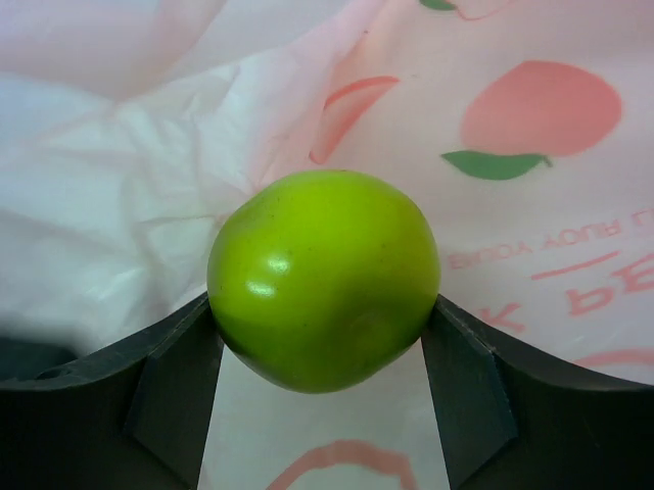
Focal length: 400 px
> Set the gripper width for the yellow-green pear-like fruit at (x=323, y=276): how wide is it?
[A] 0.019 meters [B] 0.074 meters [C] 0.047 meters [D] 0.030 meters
[B]
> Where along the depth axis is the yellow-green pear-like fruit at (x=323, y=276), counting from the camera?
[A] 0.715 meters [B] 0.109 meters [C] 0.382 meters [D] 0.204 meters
[B]
